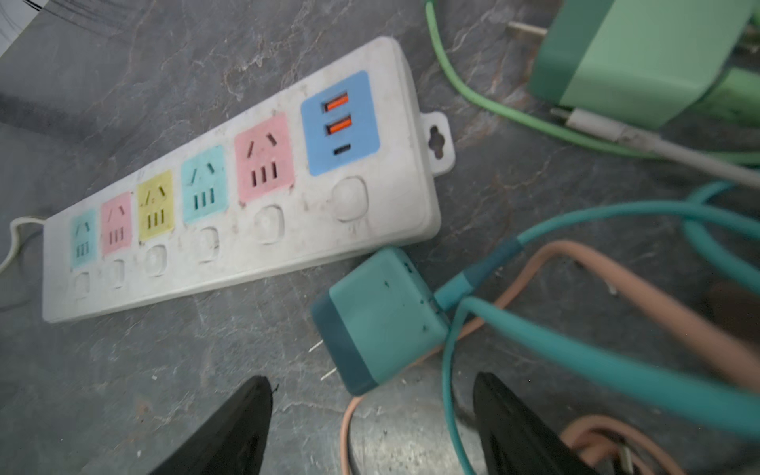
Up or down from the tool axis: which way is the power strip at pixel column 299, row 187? up
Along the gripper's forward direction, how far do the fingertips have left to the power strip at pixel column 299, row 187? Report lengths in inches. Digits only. 2
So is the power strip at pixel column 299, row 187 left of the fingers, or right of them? left
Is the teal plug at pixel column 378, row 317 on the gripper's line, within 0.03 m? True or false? True.
